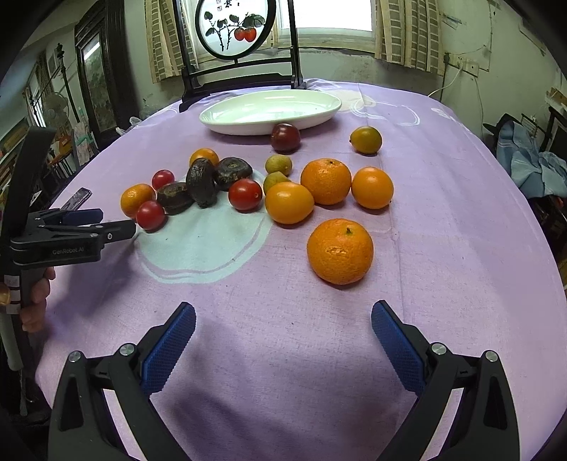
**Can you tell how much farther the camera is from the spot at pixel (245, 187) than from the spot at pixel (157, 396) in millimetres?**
89 millimeters farther.

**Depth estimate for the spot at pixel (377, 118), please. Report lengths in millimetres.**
319 millimeters or so.

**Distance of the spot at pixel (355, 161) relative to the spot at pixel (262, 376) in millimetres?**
I get 243 millimeters.

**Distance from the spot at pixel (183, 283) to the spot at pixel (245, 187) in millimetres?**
95 millimeters

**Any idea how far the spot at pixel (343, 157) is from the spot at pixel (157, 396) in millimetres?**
Just about 299 millimeters.

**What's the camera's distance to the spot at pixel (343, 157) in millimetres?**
I'd say 251 millimeters.

